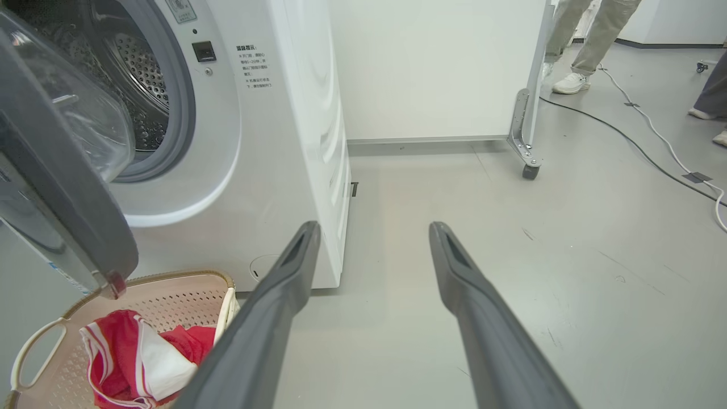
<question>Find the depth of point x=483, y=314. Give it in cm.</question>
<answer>6.7</answer>
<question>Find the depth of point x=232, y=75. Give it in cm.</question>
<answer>31.8</answer>
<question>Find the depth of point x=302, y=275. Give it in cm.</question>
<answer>8.5</answer>
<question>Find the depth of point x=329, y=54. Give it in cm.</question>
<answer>57.3</answer>
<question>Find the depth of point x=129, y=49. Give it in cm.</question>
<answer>60.9</answer>
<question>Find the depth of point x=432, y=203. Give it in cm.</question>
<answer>79.3</answer>
